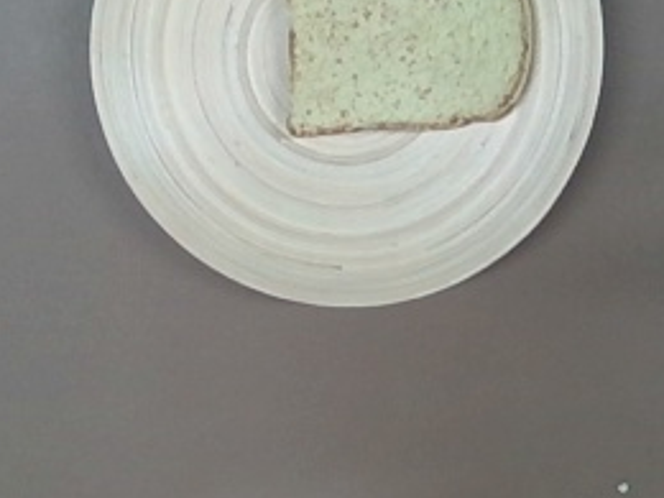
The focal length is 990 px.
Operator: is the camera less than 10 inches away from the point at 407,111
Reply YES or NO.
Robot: NO
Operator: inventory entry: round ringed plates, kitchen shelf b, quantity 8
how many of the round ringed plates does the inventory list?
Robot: 8 plates
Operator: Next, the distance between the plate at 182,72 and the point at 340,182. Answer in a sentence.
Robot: A string stretched from the plate at 182,72 to the point at 340,182 would measure 4.7 inches.
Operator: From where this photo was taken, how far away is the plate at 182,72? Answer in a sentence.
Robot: The plate at 182,72 has a depth from the camera of 23.8 inches.
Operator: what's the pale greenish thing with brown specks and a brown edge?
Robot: it looks like a slice of bread.
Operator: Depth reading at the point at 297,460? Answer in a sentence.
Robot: Measured from the camera, the point at 297,460 is 26.5 inches away.
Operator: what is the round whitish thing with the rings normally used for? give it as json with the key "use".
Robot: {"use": "holding or serving food"}
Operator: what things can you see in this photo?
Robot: there's a slice of bread on a round plate, sitting on a plain grey-brown surface.
